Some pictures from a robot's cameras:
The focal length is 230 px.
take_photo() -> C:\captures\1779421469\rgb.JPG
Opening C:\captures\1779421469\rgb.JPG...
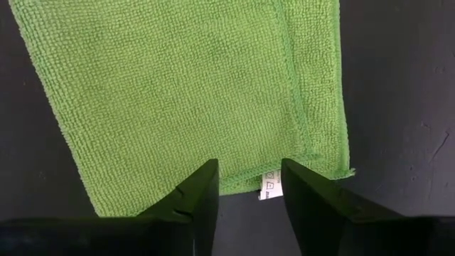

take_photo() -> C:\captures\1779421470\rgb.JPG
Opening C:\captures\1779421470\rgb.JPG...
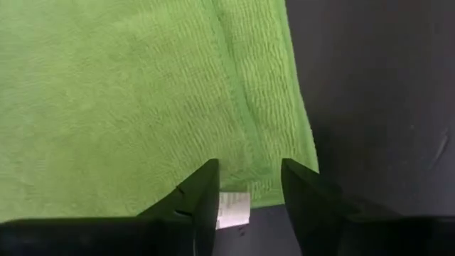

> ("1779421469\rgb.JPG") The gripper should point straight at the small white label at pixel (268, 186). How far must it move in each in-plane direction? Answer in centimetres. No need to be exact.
right: 2 / down: 3
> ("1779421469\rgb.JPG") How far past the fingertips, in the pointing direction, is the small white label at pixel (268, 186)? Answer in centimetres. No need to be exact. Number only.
3
